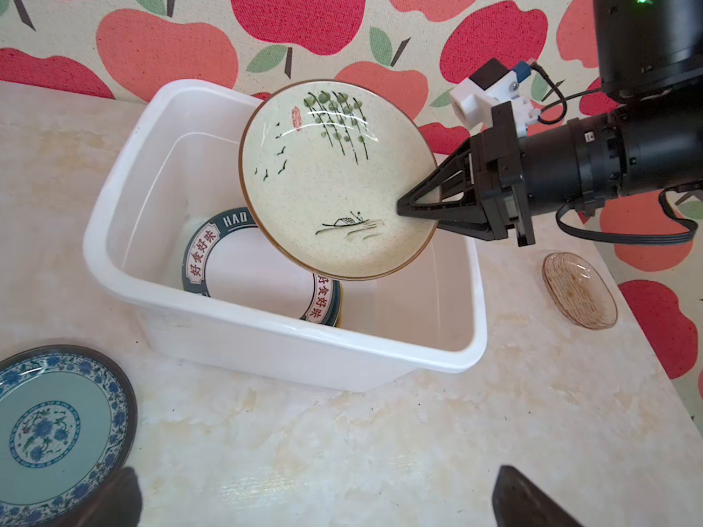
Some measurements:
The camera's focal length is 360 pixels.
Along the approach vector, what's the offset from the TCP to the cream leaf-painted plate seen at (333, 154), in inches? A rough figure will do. approximately 11 in
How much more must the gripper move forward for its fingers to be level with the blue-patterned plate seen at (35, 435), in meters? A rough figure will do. approximately 0.18 m
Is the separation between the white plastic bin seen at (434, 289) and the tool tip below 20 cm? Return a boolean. false
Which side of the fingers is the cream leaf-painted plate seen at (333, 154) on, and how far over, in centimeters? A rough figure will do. 2 cm right
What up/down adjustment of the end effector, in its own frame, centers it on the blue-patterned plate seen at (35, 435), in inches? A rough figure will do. 7 in down
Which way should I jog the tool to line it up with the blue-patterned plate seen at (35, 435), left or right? left
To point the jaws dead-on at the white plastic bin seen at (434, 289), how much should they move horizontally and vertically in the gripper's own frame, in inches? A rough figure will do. 5 in right / 4 in down
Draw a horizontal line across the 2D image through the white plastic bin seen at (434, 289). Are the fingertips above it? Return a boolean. false
